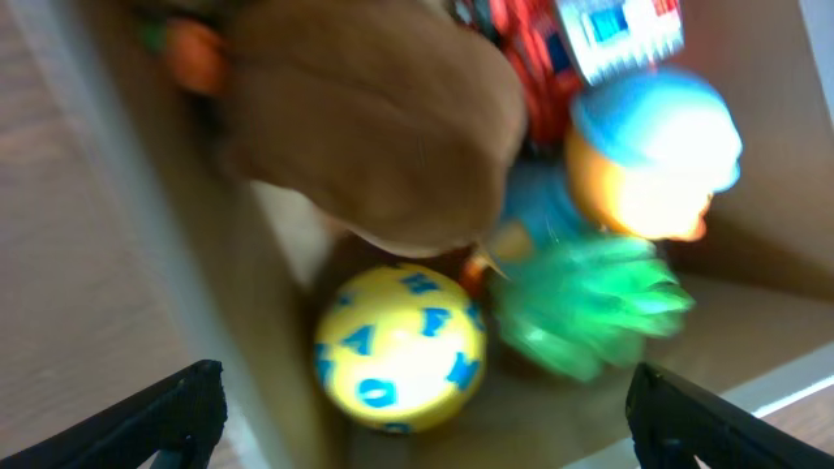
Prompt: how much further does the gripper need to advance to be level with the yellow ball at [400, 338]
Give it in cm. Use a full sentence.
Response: Looking down the gripper's axis, the fingertips are behind the yellow ball at [400, 338] by 4.5 centimeters.

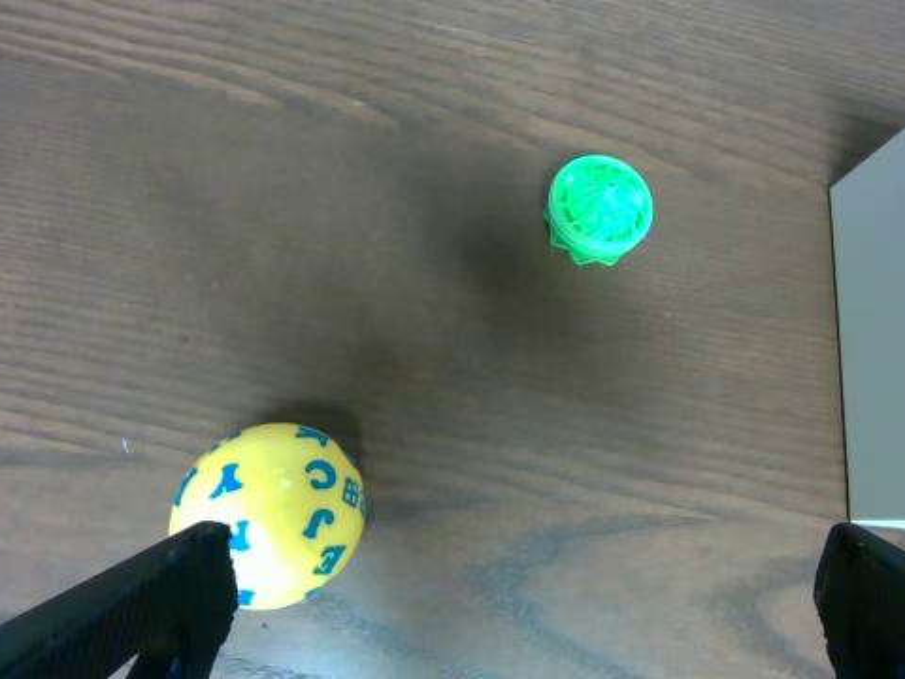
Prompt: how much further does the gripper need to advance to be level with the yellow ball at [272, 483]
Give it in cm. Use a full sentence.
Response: Looking down the gripper's axis, the fingertips are behind the yellow ball at [272, 483] by 8.9 centimeters.

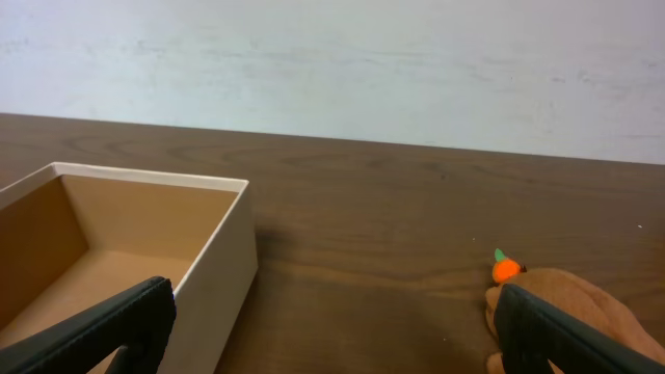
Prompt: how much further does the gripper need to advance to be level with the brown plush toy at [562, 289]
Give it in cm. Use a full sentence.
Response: Looking down the gripper's axis, the fingertips are behind the brown plush toy at [562, 289] by 11.6 centimeters.

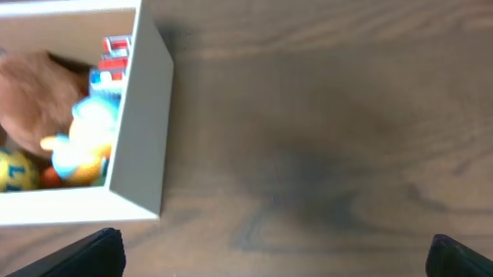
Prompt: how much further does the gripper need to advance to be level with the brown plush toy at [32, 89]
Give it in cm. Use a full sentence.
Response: Looking down the gripper's axis, the fingertips are behind the brown plush toy at [32, 89] by 19.8 centimeters.

